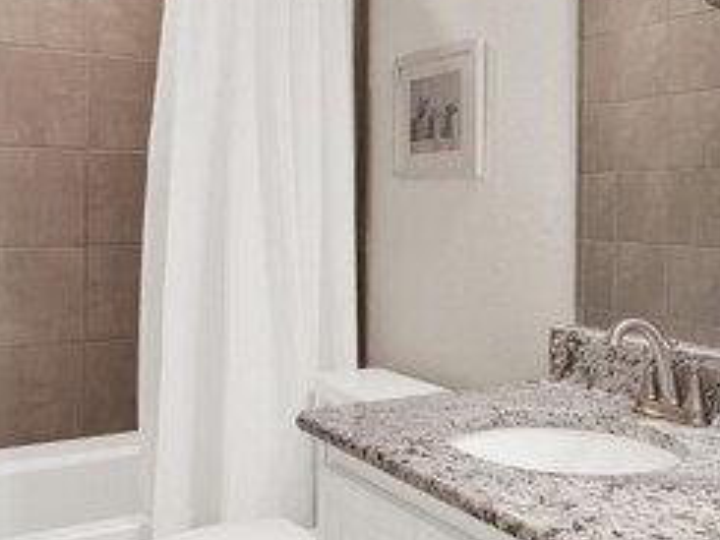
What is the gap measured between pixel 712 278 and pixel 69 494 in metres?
2.25

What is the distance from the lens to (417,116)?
2465 mm

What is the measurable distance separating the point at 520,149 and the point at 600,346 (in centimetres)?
51

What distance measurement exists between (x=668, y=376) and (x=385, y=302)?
48.5 inches

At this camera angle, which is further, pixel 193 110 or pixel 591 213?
pixel 193 110

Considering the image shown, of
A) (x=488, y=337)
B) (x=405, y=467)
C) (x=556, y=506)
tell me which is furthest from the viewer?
(x=488, y=337)

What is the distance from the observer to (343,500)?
5.08 feet

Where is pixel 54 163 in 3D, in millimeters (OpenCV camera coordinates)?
(-951, -351, 3223)

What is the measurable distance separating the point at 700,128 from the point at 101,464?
2278 millimetres

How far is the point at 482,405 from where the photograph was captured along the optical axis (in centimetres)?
170

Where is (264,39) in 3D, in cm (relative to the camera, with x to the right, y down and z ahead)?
(-23, -59, 242)

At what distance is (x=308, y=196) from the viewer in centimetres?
246

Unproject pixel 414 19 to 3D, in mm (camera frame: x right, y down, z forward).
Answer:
(151, -670, 2471)

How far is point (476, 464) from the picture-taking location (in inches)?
50.7

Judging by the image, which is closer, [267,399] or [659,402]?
[659,402]

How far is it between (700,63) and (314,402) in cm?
134

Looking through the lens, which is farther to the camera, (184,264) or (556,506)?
(184,264)

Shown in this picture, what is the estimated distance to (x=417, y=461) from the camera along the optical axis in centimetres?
131

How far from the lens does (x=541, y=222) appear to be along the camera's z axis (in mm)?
1986

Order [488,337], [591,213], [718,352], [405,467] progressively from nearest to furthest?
[405,467]
[718,352]
[591,213]
[488,337]

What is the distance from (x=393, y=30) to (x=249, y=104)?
477mm

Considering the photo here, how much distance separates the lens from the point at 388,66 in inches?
103

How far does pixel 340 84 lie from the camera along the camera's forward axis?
99.2 inches
